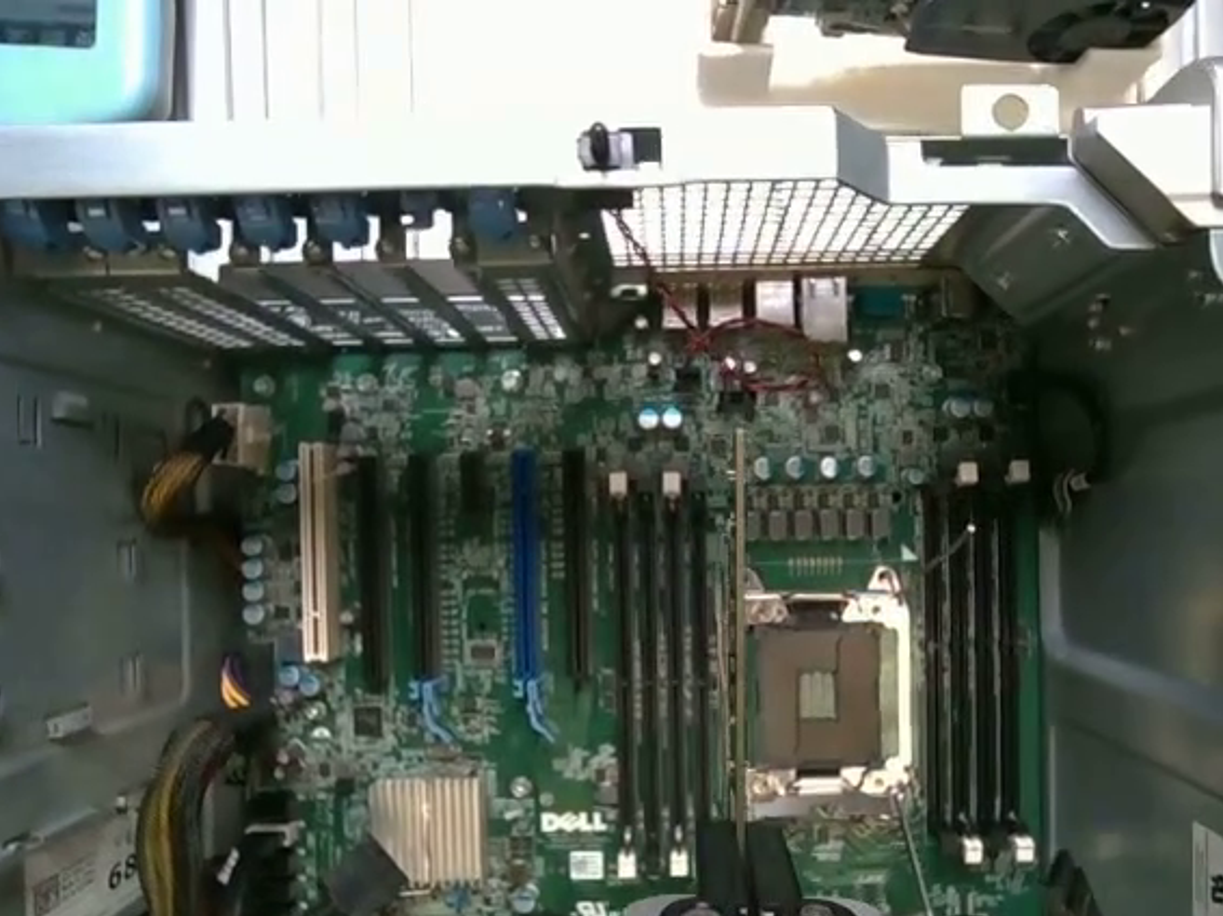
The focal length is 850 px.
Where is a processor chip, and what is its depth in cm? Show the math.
Position in the image: (820, 675)
Edges: (817, 768), (820, 630)
Apparent span = sqrt((820 - 817)^2 + (768 - 630)^2) = 138 px
Physical span: about 5.7 cm
Distance from the camera = focal length * physical span / apparent span = 850 * 5.7 / 138 = 35.1 cm
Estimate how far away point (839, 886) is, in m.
0.349
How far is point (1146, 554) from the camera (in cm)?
26.9
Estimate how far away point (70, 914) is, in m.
0.257
